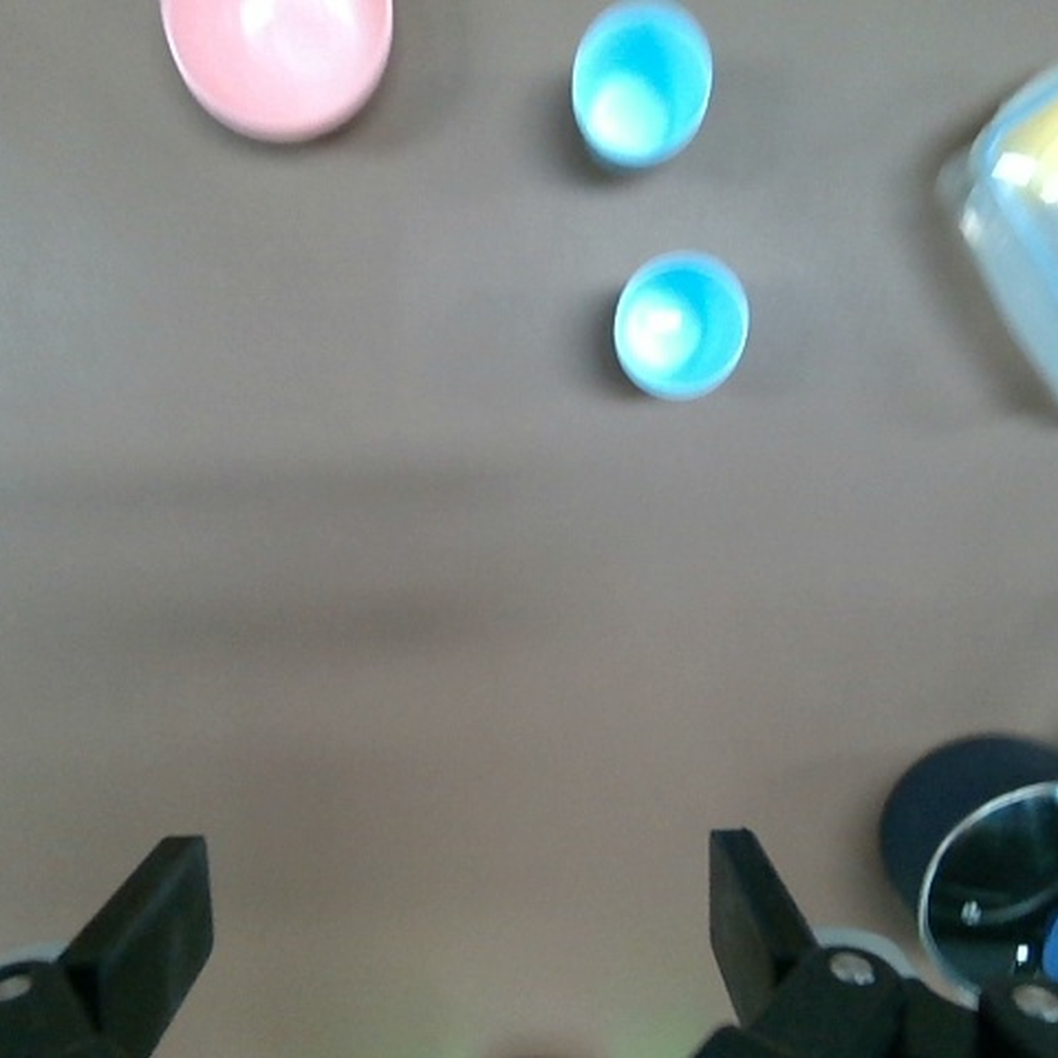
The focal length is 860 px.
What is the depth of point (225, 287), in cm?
57.8
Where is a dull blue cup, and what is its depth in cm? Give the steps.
Pixel: (642, 67)
Opposite edges: (571, 85), (710, 85)
Size in pixels = 710 − 571 = 139 px
True size ≈ 8.2 cm
Depth = focal length × true size ÷ size in pixels = 860 × 8.2 ÷ 139 = 50.7 cm
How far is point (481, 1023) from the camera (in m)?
0.689
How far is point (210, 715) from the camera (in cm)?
64.3
